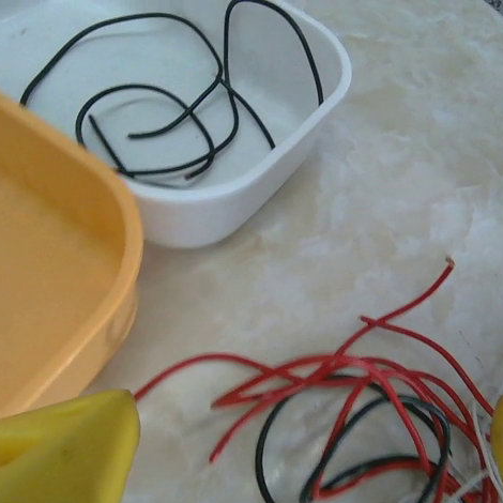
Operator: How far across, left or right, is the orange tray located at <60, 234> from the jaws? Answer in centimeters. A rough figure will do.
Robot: Left: 13 centimeters.
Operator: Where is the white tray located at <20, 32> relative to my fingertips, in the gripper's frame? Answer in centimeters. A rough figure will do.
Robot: Left: 20 centimeters, then up: 9 centimeters, then forward: 25 centimeters.
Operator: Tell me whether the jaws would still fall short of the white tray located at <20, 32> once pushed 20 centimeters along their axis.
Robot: Yes.
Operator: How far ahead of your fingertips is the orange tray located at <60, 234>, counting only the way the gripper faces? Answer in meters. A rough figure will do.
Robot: 0.12 meters.
